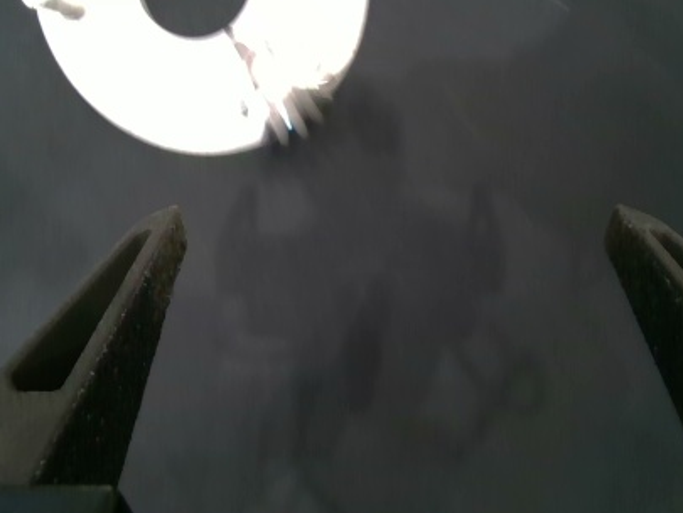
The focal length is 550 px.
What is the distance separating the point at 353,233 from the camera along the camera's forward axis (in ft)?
0.826

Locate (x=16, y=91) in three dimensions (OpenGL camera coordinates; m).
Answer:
(-0.145, 0.073, -0.242)

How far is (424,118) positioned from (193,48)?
0.334ft

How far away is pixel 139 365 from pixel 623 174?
0.724 feet

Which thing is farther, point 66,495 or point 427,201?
point 427,201

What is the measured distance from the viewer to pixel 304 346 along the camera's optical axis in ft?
0.875

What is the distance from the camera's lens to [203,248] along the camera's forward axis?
0.840 feet

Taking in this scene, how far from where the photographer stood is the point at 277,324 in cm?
26.4

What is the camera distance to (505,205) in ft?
0.807

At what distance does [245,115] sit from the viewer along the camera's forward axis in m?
0.227

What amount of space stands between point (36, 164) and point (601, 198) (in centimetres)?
25.6

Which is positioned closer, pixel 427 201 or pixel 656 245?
pixel 656 245

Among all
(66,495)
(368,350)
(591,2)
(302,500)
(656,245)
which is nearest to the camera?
(66,495)

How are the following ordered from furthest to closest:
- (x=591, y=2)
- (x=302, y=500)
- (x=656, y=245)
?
(x=302, y=500), (x=591, y=2), (x=656, y=245)

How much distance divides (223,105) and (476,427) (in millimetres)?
195

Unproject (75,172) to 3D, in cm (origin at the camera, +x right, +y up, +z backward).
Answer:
(-12.2, 3.8, -25.0)

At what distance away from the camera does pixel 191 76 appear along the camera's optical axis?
22.9 cm

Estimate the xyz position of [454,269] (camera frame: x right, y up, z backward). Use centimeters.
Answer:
(5.2, -0.6, -25.4)

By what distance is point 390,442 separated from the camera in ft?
0.912

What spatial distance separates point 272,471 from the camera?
0.285 meters

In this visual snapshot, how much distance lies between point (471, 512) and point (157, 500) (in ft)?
0.542

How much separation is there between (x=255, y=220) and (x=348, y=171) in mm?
48
